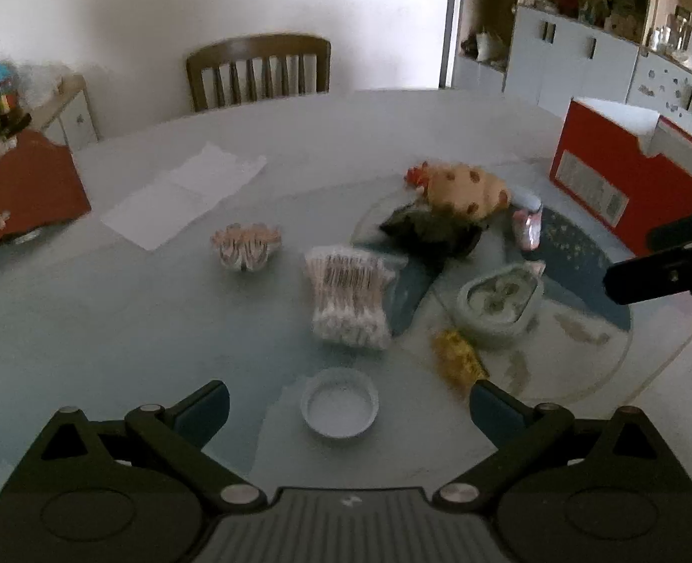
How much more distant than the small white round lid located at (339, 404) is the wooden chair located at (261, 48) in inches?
Approximately 30.3 in
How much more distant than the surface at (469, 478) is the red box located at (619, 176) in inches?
Approximately 9.1 in
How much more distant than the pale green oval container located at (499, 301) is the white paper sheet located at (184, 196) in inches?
Approximately 4.2 in
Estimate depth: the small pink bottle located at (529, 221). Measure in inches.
Approximately 11.0 in
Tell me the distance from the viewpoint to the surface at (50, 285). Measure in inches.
Approximately 10.0 in
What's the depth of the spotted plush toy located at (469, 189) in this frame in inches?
Approximately 11.3 in
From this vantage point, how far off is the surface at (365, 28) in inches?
Approximately 42.2 in
